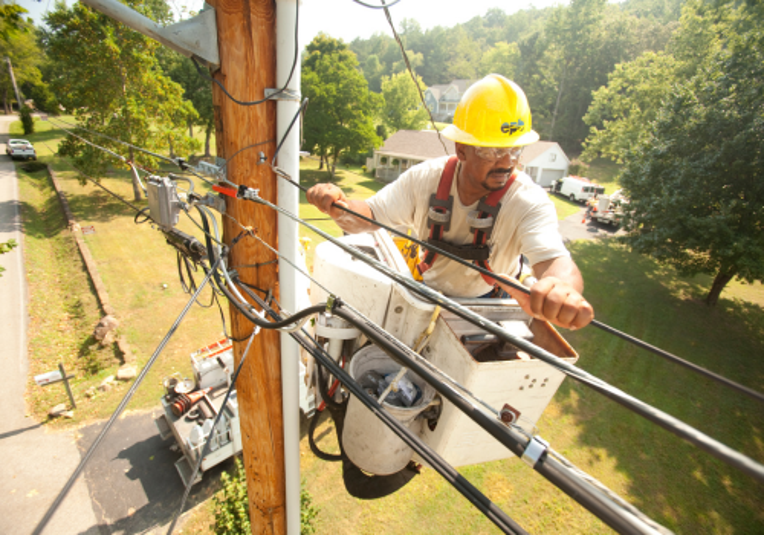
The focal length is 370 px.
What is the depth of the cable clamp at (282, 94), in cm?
208.2
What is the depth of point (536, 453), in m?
1.117
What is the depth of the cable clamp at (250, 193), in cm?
207.2
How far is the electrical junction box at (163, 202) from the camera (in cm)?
244.1
